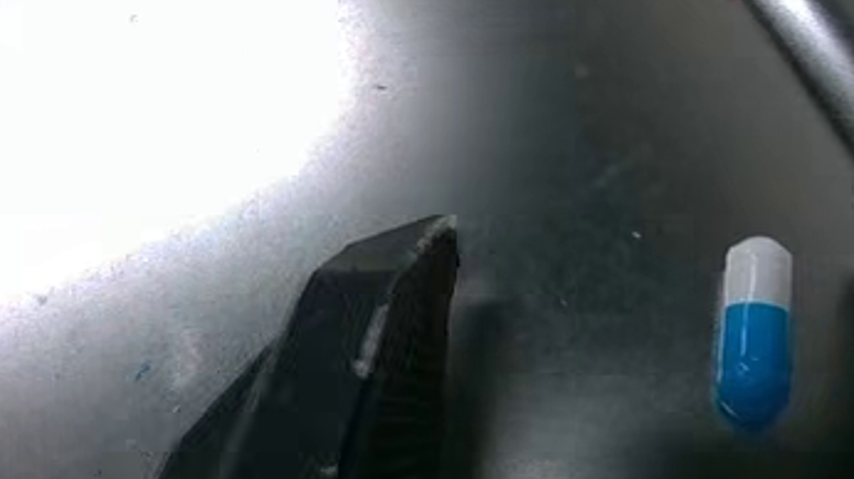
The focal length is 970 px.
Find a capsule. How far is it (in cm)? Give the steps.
Pixel: (754, 371)
Edge pixels: (752, 238), (752, 430)
Size in pixels = 430 - 238 = 192 px
True size ≈ 2.1 cm
Distance = focal length × true size / size in pixels = 970 × 2.1 / 192 = 10.6 cm
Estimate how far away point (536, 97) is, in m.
0.12
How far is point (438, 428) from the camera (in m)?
0.10
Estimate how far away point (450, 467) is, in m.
0.10
